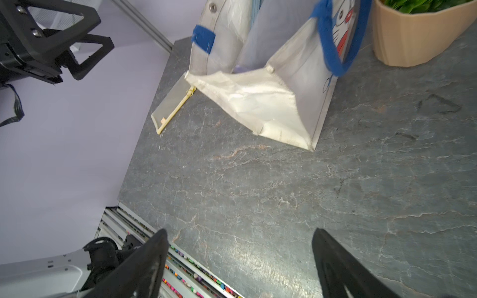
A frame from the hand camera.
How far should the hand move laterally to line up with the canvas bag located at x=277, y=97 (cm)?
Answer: 5.1 cm right.
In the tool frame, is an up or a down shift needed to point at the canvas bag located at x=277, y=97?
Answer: Up.
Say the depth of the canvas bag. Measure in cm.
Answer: 23.3 cm.
